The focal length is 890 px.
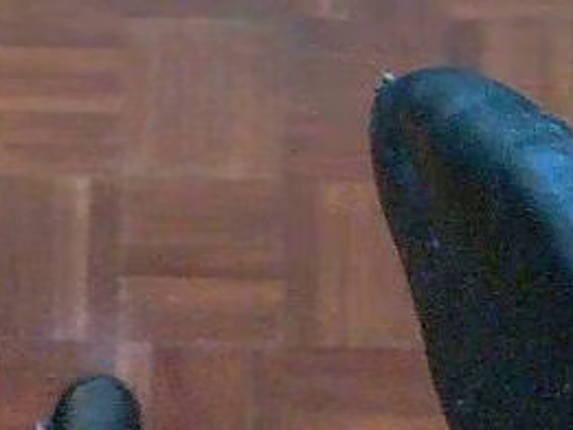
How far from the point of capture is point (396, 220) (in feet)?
0.338

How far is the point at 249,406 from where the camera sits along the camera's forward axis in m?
0.692

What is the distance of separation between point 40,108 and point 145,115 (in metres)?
0.084

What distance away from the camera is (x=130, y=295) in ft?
2.254

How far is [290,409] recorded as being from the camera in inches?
27.31

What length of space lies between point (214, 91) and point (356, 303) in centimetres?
19.7

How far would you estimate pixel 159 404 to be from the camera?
689 mm

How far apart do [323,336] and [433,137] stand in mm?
613

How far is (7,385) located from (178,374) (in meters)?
0.135

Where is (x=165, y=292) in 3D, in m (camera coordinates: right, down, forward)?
(-0.095, 0.061, 0.689)

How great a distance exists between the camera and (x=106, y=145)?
0.685 metres

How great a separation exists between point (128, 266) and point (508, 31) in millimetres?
346

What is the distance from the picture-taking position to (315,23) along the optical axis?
69.7 cm

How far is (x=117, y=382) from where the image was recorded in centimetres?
68.2

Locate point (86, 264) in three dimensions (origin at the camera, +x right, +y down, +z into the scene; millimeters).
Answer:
(-157, 39, 685)

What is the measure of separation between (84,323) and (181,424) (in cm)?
10.8

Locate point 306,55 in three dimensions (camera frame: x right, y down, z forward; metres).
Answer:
(0.014, -0.123, 0.697)

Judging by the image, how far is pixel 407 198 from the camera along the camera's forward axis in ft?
0.323
